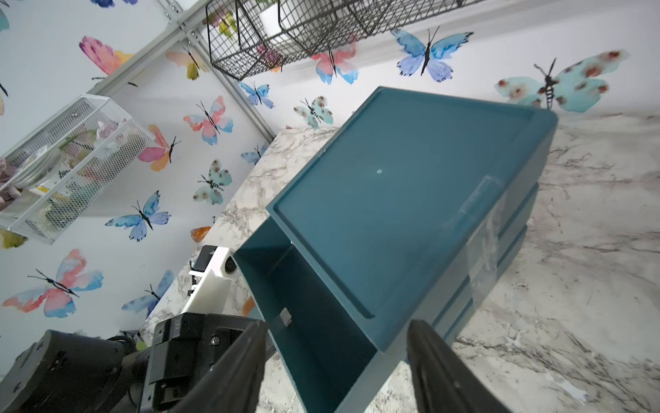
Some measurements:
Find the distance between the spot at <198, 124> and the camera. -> 28.8 inches.
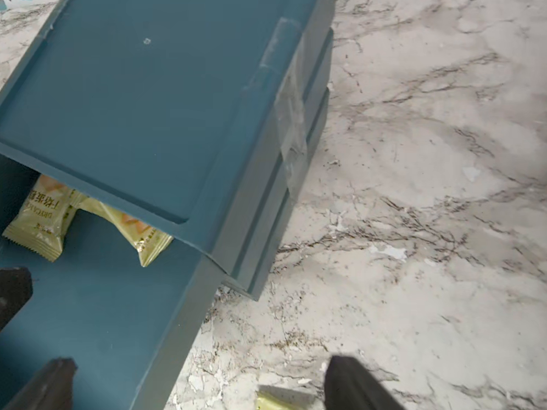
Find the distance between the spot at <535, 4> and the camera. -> 18.4 inches.
